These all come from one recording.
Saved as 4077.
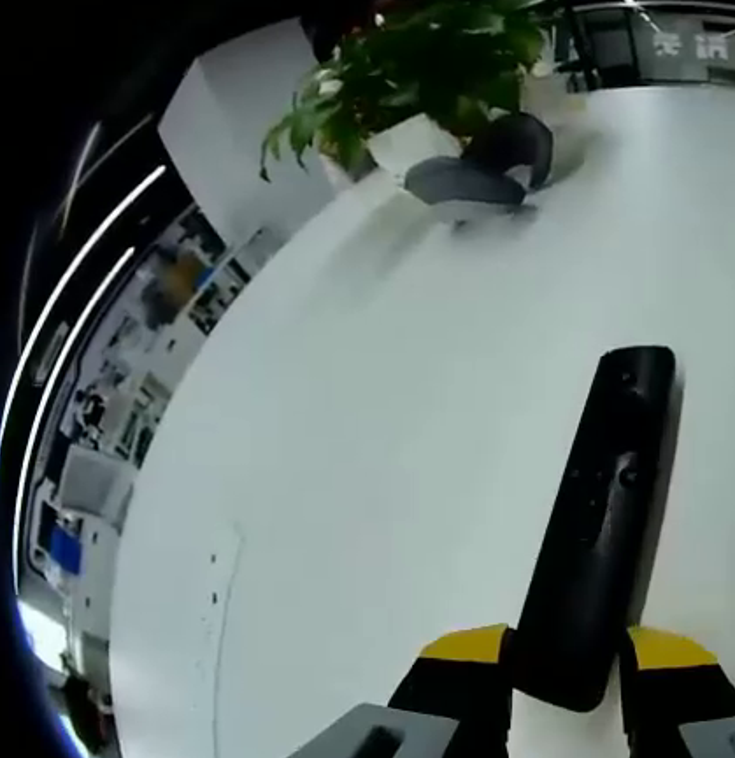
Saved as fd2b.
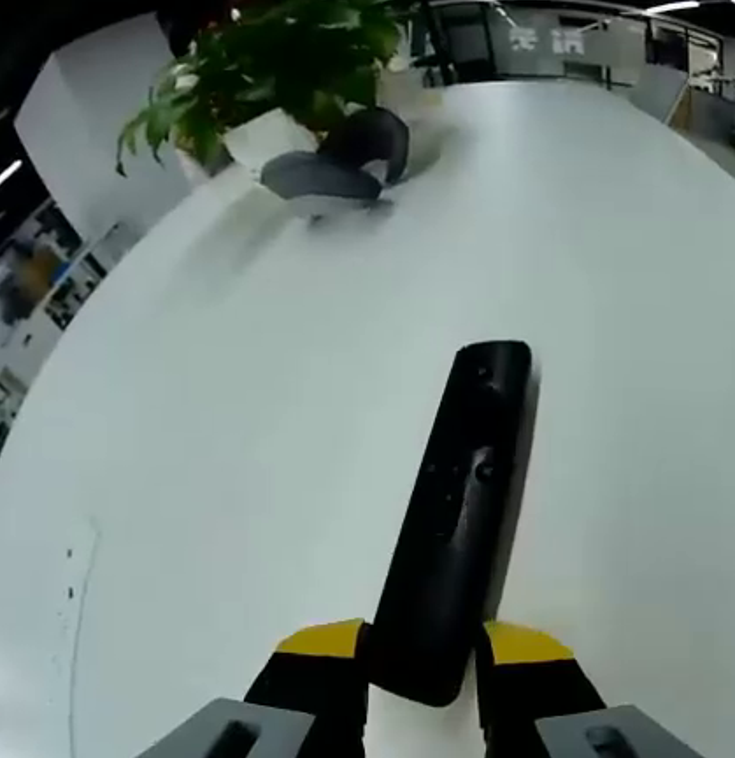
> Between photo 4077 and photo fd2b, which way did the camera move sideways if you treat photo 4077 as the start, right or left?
Right
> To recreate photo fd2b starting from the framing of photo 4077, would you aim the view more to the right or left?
Right
